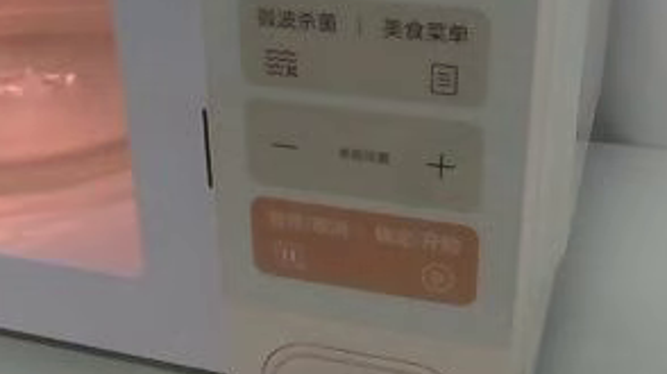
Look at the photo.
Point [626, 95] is 2.4cm above the table.
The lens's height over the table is 21.1cm.
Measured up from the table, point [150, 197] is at 9.7cm.
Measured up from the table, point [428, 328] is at 7.2cm.
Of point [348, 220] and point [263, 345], point [348, 220] is higher.
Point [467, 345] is 6.8cm above the table.
